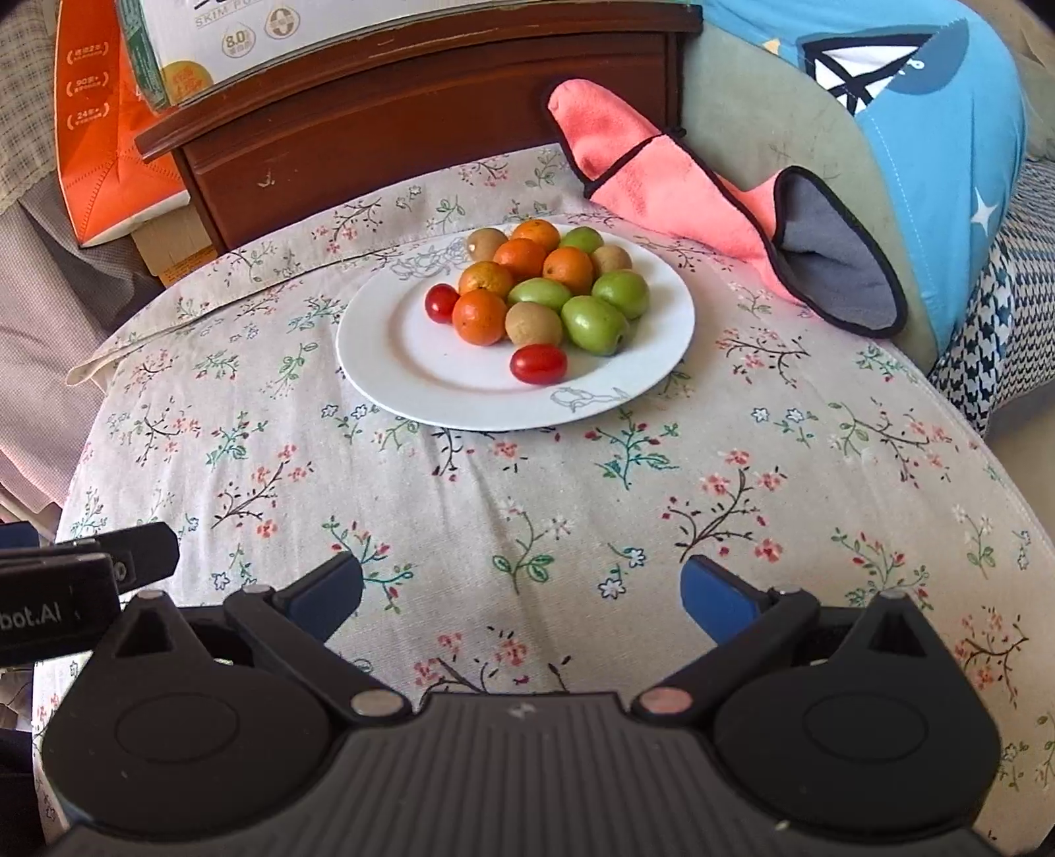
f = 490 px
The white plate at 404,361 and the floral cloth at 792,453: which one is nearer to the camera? the floral cloth
